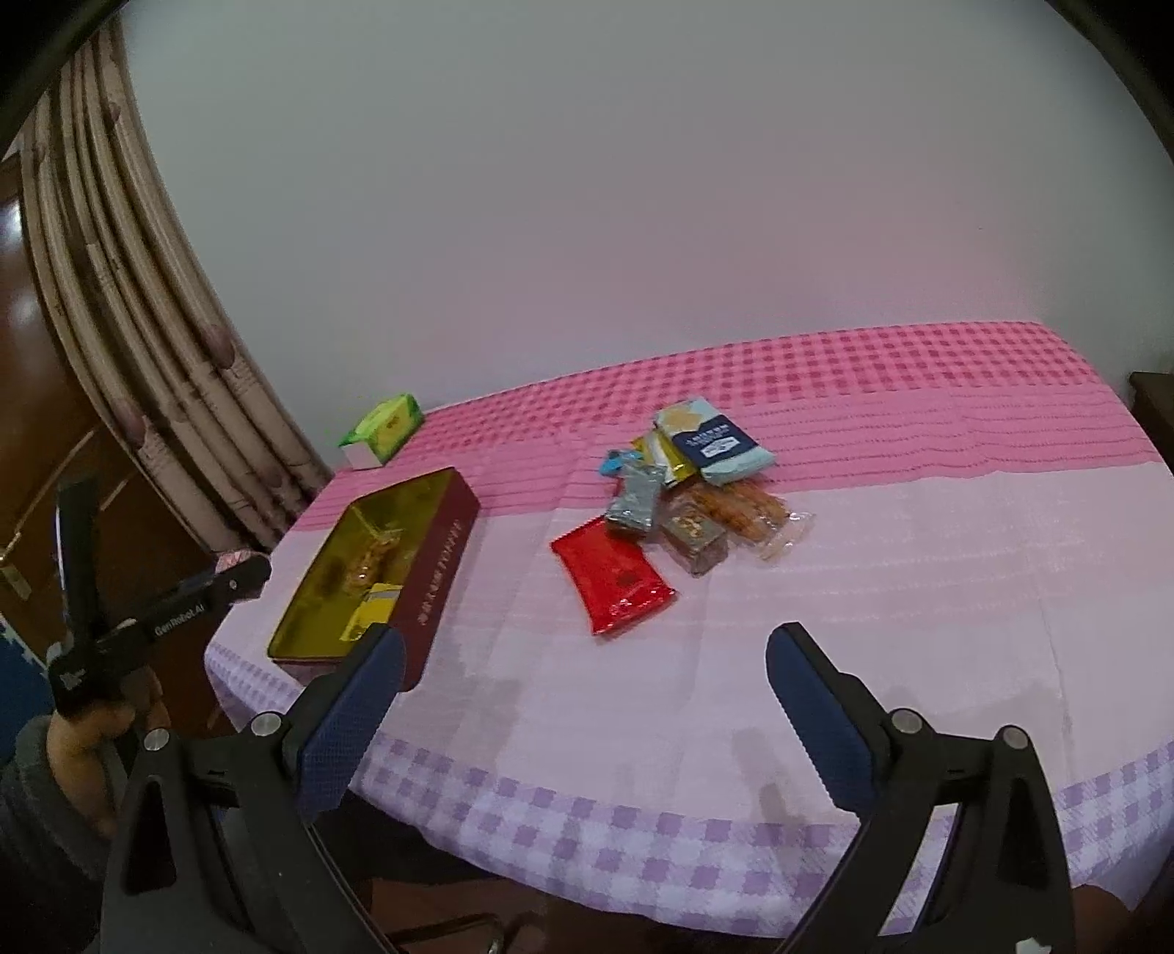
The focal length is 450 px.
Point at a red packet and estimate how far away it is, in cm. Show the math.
Location: (617, 584)
Edge pixels: (578, 589), (644, 554)
Size in pixels = sqrt((644 - 578)^2 + (589 - 554)^2) = 75 px
True size: about 5.4 cm
Distance = focal length * true size / size in pixels = 450 * 5.4 / 75 = 32.4 cm
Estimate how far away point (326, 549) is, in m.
0.459
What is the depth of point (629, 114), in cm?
38.7
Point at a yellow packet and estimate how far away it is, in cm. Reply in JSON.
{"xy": [670, 455], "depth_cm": 39.2}
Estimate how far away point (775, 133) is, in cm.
35.3
